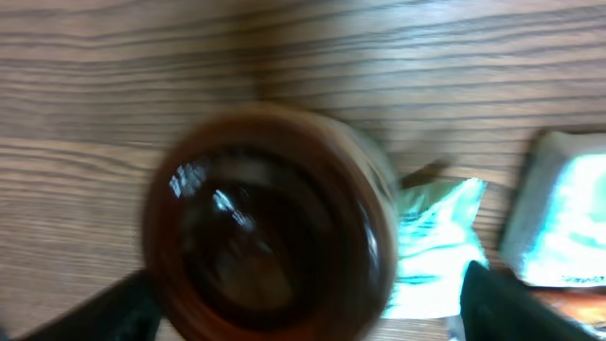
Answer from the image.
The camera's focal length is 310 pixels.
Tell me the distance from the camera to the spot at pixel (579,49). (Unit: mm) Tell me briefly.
Estimated at 124 mm.

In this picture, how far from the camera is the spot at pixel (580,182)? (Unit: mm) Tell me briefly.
121 mm, roughly.

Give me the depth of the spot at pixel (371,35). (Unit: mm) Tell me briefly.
I'd estimate 127 mm.

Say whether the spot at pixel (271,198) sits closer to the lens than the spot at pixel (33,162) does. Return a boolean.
True

